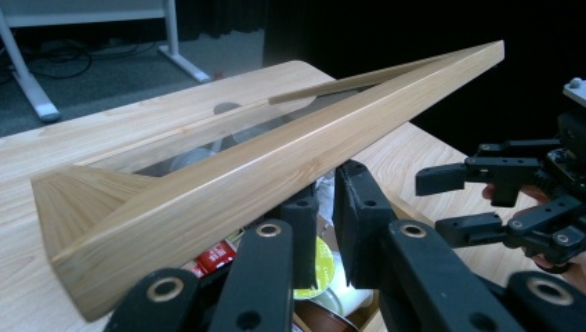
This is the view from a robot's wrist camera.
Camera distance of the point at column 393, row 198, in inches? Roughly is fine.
It's 11 inches away.

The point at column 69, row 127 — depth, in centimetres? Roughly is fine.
Roughly 37 centimetres.

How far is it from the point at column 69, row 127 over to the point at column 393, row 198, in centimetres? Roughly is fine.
It's about 39 centimetres.

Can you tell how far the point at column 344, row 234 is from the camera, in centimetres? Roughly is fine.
Maybe 9 centimetres.

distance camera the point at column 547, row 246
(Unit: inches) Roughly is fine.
It's about 7 inches away.

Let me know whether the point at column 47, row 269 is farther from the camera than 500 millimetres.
no

